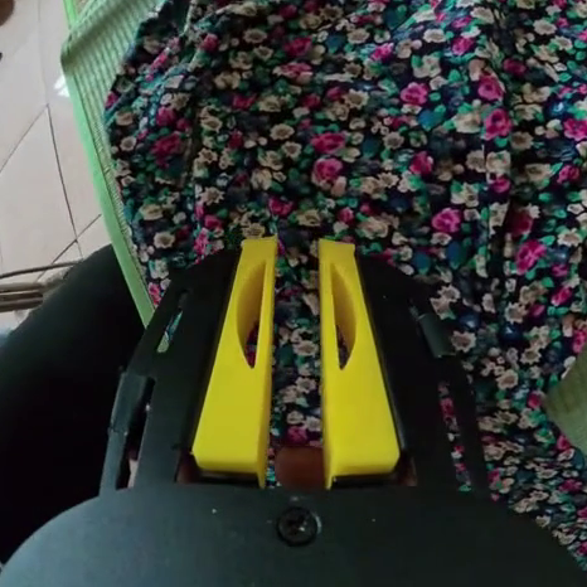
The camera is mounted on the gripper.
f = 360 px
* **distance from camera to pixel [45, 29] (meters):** 0.835
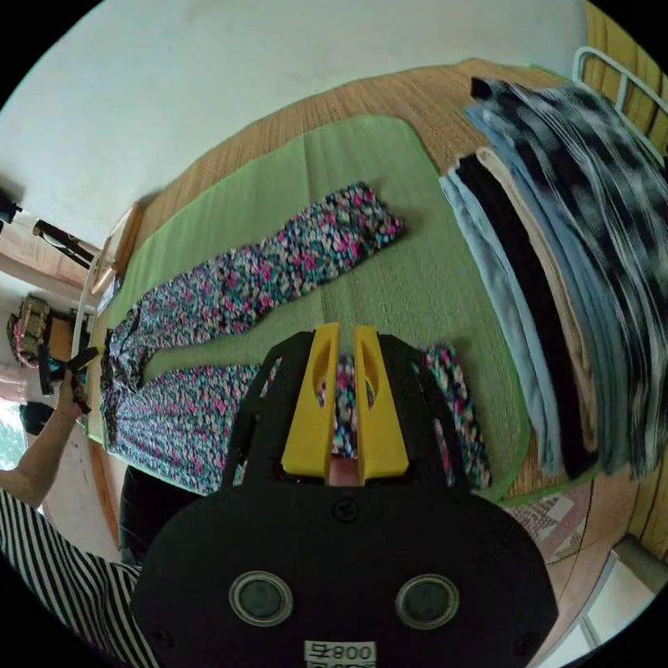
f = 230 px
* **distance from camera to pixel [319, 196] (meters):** 0.309
